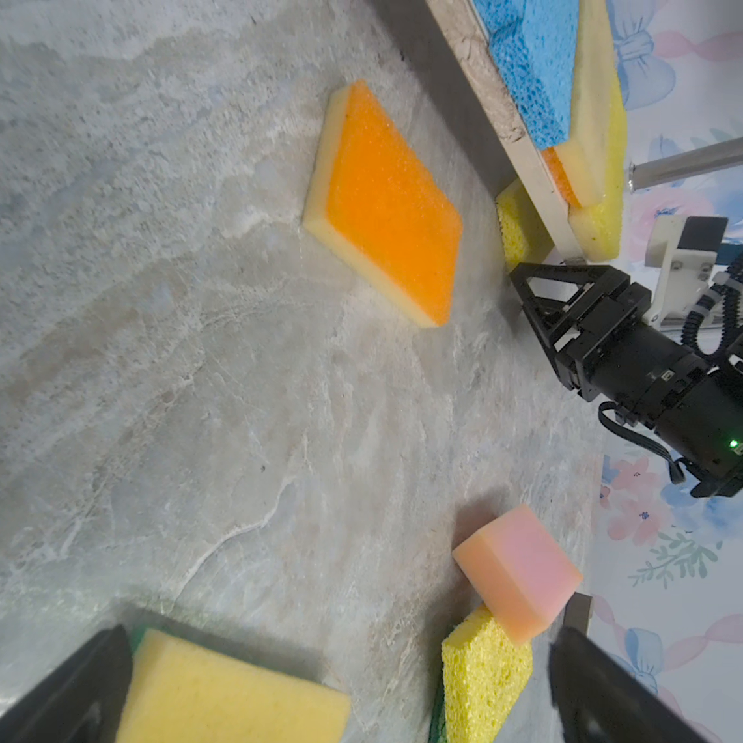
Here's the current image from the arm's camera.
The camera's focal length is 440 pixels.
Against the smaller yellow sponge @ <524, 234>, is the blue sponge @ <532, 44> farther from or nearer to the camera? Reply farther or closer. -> Closer
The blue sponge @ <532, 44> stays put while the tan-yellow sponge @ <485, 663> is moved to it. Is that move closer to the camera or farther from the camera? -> Closer
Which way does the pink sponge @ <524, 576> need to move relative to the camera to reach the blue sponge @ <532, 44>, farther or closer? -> Closer
